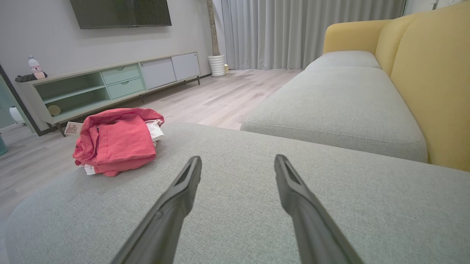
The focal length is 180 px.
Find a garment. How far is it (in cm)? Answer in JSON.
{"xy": [118, 140], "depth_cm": 36.9}
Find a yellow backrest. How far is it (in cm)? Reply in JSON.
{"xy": [433, 80], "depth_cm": 54.4}
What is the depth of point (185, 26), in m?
2.939
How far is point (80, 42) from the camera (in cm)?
183.1
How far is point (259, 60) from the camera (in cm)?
380.4
